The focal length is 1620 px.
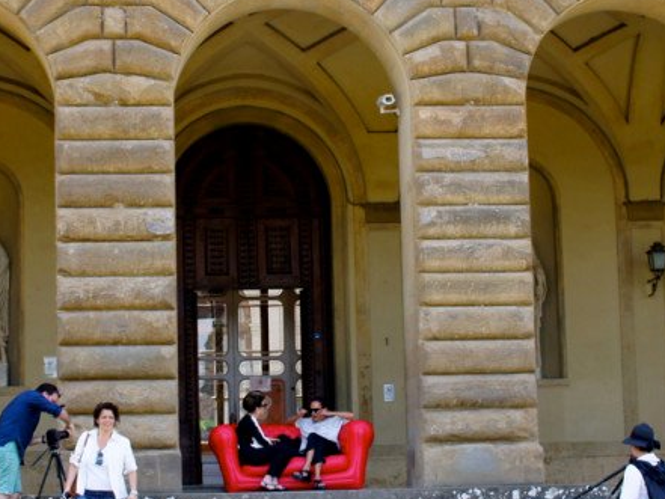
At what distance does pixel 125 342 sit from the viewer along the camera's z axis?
15451 mm

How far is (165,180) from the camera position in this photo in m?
15.8

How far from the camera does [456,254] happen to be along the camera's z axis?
1595cm

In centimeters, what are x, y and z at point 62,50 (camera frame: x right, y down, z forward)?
(-265, -196, 1586)

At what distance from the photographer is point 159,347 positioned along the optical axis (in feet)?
50.7

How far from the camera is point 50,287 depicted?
20.3 m

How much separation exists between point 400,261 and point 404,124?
487 cm

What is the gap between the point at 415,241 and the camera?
52.5 feet

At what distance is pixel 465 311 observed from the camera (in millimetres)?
15891

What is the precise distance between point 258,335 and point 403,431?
2357mm

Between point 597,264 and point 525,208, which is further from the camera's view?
point 597,264

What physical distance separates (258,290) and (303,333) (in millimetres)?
827

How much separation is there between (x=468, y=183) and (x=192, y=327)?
617 cm

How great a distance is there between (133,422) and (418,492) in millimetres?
2790

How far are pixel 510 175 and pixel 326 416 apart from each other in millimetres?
3134

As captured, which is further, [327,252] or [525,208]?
[327,252]

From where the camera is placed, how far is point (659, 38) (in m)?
20.5

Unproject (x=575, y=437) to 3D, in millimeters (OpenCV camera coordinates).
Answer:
(3112, 2416, 20813)

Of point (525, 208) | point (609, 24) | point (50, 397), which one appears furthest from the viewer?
point (609, 24)

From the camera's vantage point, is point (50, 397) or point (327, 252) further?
point (327, 252)

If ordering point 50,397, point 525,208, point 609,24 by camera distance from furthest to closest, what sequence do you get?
point 609,24, point 525,208, point 50,397

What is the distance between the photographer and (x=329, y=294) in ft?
69.8

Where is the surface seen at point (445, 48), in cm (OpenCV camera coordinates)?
(113, -201, 1619)
